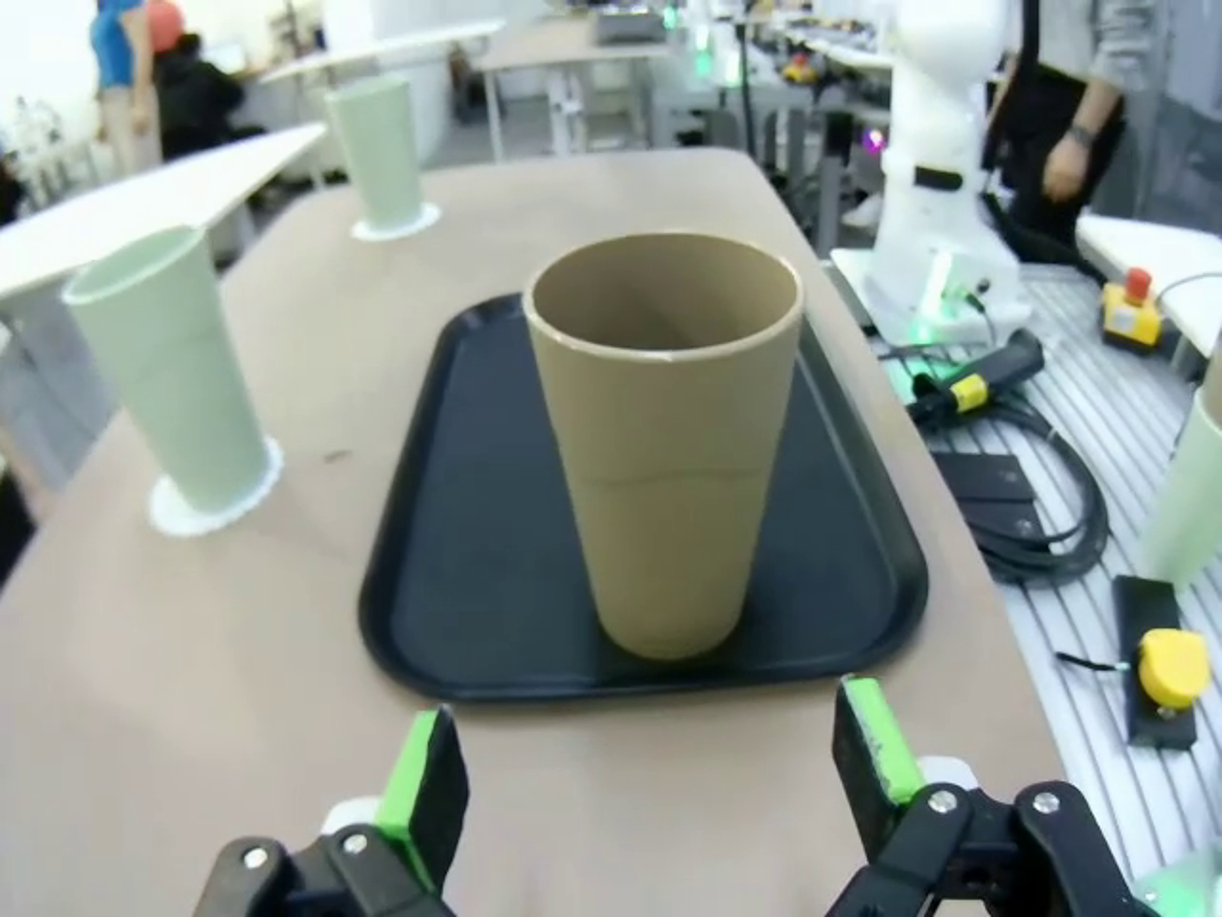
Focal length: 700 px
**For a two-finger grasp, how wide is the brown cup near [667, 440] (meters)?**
The brown cup near [667, 440] has a width of 0.074 m.

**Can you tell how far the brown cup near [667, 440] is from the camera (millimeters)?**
From the viewpoint of this photo, the brown cup near [667, 440] is 195 mm away.

